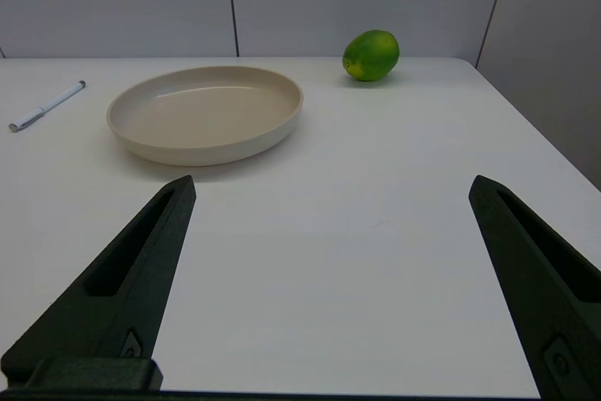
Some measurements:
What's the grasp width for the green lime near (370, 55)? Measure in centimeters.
Somewhere near 7.3 cm.
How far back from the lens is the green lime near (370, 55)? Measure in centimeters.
Approximately 45.4 cm.
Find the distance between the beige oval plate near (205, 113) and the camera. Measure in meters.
That's 0.411 m.
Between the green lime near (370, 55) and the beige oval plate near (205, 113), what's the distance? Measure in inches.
Estimated: 8.6 in.
